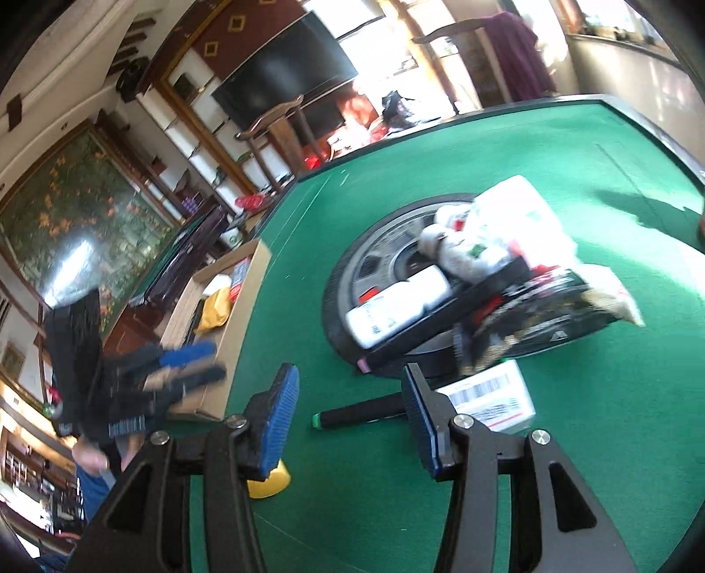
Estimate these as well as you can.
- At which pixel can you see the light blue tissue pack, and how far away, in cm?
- No light blue tissue pack in view, so I can't say.
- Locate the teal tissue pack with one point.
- I don't see the teal tissue pack anywhere in the frame.
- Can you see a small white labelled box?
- yes
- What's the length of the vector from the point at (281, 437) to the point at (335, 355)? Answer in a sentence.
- From the point at (281, 437) to the point at (335, 355) it is 17 cm.
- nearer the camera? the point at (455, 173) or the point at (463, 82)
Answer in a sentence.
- Of the two, the point at (455, 173) and the point at (463, 82), the one nearest the camera is the point at (455, 173).
